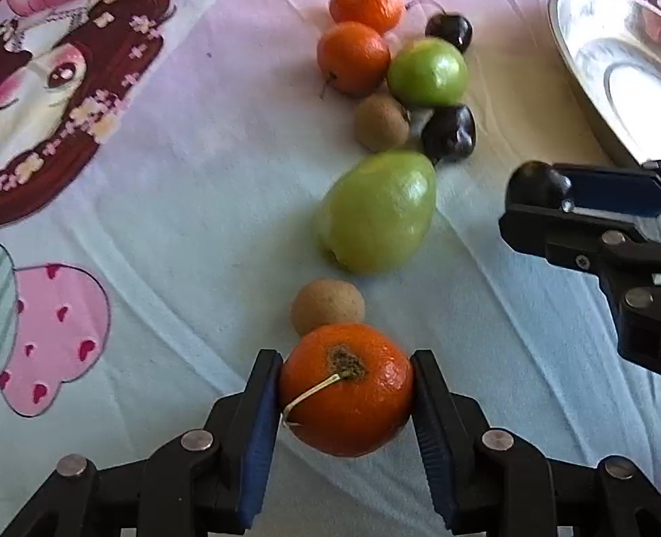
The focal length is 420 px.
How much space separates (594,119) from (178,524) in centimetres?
24.3

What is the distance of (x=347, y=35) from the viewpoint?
0.171 meters

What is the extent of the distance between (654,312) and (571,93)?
0.189m

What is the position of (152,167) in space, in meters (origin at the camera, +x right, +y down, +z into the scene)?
(-0.080, -0.044, 0.172)

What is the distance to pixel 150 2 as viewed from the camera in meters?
0.214

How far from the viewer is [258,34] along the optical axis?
0.665 feet

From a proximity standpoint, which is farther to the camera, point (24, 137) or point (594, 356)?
point (24, 137)

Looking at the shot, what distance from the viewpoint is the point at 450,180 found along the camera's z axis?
18.0 cm

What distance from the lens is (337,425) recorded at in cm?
9.7

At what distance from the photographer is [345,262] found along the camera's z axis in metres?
0.145

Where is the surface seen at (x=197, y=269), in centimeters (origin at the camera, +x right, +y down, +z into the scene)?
(-5.2, 0.1, 15.7)

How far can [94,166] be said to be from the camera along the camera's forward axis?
171mm

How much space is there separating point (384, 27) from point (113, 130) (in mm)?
149

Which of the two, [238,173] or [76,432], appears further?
[238,173]

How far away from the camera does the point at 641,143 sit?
8.00 inches

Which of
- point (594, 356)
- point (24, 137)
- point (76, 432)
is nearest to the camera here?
point (76, 432)

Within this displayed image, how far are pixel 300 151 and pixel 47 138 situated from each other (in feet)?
0.450

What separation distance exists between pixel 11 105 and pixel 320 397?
0.240 metres

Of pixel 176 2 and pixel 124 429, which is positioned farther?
pixel 176 2

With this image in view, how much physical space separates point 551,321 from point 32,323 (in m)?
0.217

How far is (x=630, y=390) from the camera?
0.147m

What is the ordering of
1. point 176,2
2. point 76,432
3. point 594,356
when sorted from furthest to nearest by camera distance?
point 176,2
point 594,356
point 76,432

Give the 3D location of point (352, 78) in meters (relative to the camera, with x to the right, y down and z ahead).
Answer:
(0.010, -0.087, 0.179)
